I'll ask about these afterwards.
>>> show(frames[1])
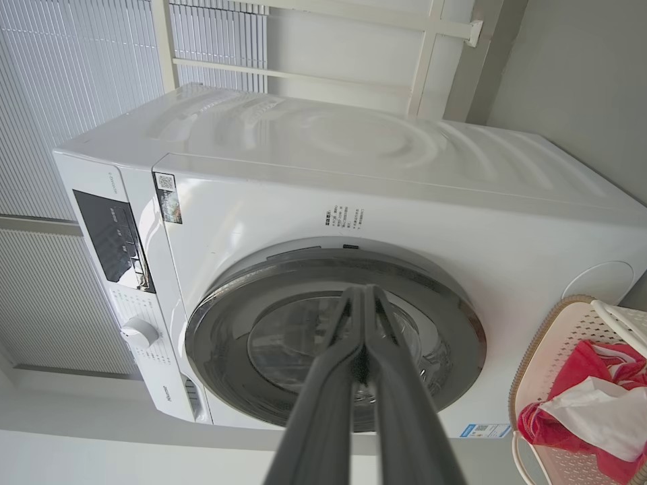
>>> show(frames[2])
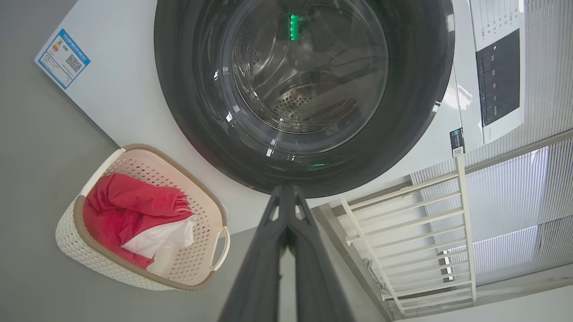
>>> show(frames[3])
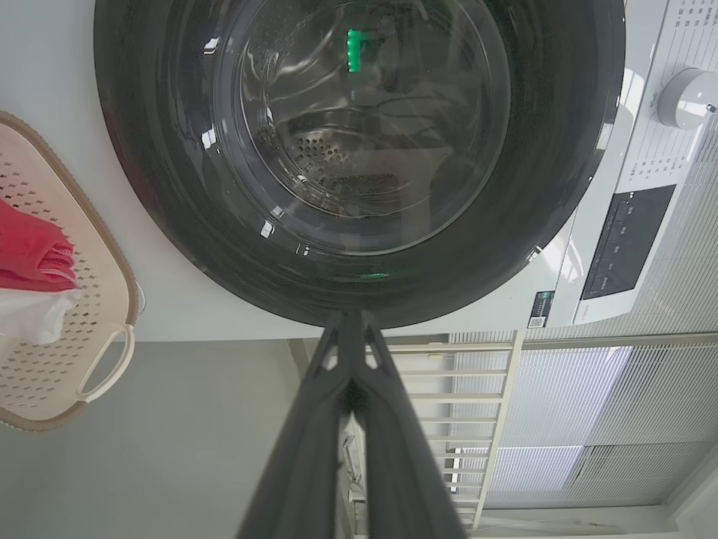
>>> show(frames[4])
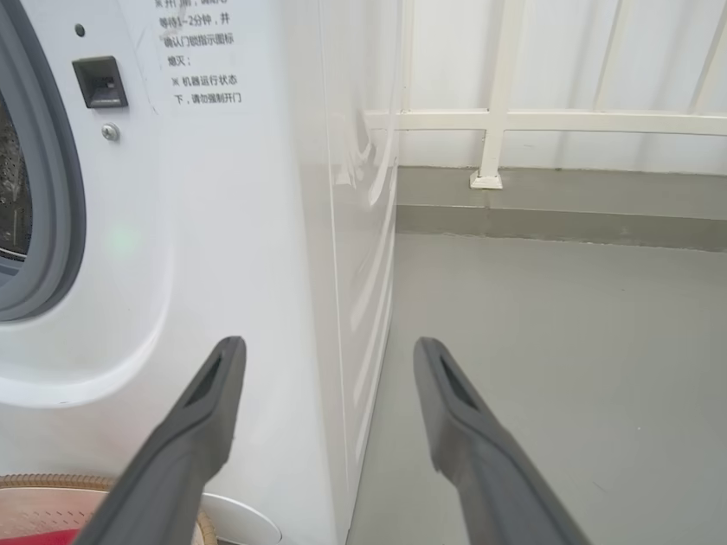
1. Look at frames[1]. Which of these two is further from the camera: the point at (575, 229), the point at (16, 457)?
The point at (16, 457) is the more distant one.
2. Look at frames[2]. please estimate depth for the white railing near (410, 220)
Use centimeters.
Depth: 137.1 cm.
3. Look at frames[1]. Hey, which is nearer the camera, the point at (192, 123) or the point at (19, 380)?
The point at (192, 123) is closer.
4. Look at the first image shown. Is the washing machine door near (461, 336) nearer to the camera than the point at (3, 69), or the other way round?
That would be the washing machine door near (461, 336).
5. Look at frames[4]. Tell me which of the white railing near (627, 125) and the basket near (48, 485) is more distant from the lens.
The white railing, by depth.
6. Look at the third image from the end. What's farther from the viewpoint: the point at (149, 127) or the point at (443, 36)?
The point at (149, 127), it's more distant.
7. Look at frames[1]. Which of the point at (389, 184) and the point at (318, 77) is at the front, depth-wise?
The point at (389, 184) is closer.
